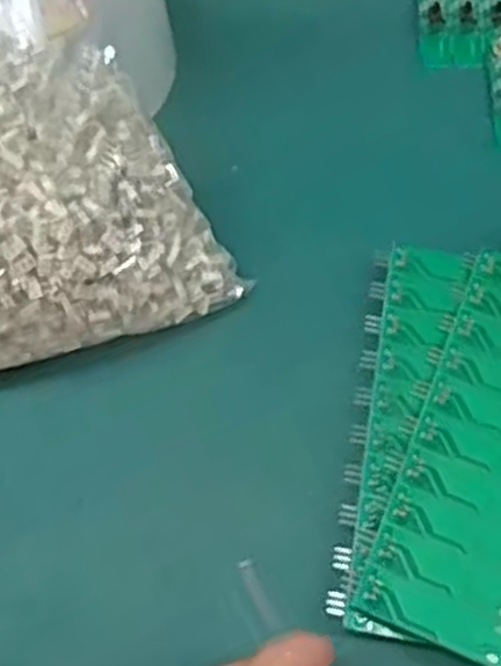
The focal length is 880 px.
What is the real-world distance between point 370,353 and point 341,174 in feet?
0.301

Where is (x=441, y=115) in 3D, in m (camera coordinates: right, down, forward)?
(0.083, -0.096, 0.376)

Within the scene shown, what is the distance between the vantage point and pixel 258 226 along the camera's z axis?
0.361m

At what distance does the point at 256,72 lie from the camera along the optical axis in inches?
15.37

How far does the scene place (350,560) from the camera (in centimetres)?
29.1

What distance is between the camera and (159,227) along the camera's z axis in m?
0.307

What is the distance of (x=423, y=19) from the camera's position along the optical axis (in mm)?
388

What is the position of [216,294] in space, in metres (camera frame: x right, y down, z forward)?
(-0.013, -0.015, 0.335)

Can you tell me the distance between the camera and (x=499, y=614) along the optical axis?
27.7 cm

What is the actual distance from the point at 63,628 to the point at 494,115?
0.860 ft

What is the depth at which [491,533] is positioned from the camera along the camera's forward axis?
11.32 inches

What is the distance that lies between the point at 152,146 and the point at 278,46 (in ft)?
0.369

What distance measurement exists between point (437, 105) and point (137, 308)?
0.164 m

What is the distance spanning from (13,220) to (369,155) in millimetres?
161

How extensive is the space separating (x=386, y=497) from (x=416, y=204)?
13.1 cm

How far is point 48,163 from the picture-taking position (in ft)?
0.950

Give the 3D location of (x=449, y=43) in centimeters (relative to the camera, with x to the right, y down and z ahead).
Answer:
(8.9, -13.0, 38.4)

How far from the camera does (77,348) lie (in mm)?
329
